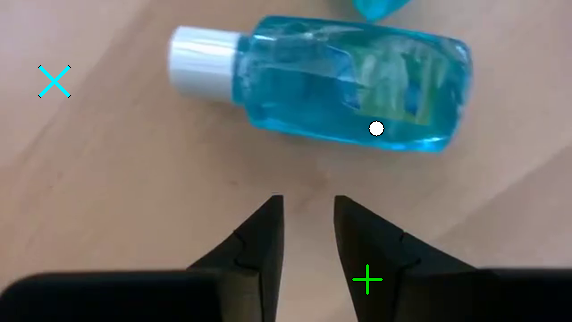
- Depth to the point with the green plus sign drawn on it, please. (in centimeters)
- 7.6 centimeters
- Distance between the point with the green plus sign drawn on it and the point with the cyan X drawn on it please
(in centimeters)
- 13.0 centimeters
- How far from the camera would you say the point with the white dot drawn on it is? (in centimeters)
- 8.6 centimeters
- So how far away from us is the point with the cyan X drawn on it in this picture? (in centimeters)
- 11.0 centimeters
